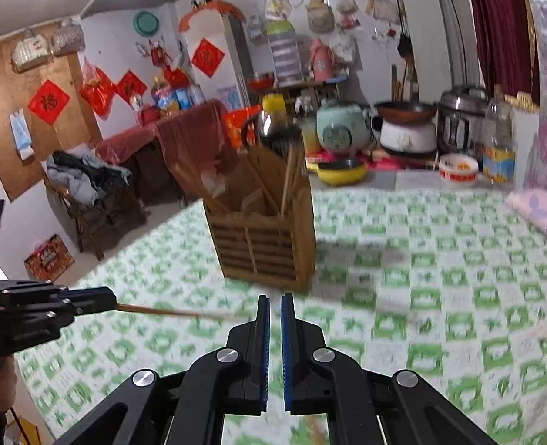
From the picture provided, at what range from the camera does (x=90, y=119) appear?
6.538 ft

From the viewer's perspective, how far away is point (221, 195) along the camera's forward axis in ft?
1.35

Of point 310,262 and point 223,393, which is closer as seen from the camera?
point 223,393

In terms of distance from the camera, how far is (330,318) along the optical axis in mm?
321

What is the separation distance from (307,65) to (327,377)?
2527mm

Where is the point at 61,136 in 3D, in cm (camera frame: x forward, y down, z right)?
(175.3, -79.3, -190.1)

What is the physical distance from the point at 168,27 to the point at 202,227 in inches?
126.80

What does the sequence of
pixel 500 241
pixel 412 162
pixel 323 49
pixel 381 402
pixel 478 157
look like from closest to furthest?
pixel 381 402
pixel 500 241
pixel 478 157
pixel 412 162
pixel 323 49

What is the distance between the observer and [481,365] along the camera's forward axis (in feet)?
0.63

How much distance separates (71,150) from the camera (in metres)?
1.77

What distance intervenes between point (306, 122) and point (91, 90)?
86.24 inches

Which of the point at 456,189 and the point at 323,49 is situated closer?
the point at 456,189

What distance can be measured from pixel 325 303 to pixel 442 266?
196mm

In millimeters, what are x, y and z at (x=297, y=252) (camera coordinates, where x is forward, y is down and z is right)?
(349, 39, 31)

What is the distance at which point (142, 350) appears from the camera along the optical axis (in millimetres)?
306

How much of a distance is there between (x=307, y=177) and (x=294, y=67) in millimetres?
2116

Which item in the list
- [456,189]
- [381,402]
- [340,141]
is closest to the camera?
[381,402]

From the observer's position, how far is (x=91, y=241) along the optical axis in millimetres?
1790

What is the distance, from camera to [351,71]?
2137 mm

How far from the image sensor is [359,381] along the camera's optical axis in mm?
64

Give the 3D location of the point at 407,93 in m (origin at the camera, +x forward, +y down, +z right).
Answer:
(1.935, -1.142, 1.164)

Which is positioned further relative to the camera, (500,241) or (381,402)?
(500,241)

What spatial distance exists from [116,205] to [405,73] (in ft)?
9.28
